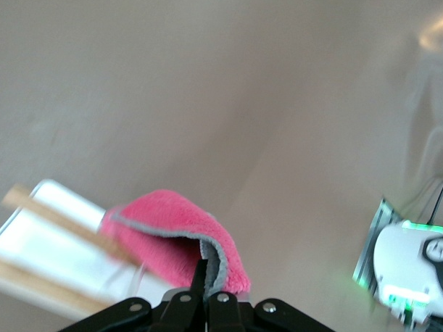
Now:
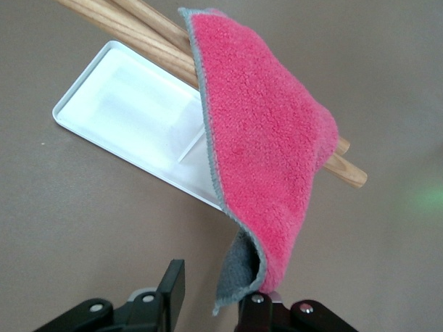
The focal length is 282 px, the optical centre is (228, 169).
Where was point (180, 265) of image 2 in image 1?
on the gripper
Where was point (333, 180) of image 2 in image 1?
hidden
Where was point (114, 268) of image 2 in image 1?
out of view
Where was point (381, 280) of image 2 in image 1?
out of view
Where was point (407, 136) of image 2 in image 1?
[324, 242]
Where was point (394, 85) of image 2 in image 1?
[322, 192]
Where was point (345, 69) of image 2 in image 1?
[277, 181]
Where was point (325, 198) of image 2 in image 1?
hidden
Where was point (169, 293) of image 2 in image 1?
on the gripper
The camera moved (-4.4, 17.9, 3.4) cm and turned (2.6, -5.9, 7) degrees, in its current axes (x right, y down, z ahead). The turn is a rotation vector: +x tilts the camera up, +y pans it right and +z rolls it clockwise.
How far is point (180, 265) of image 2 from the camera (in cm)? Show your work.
Match in image 1: it moves with the camera, so can't triangulate
Depth ≈ 15.2 cm
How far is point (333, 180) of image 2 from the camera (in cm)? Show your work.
Match in image 1: hidden, so can't triangulate
Depth ≈ 36.2 cm
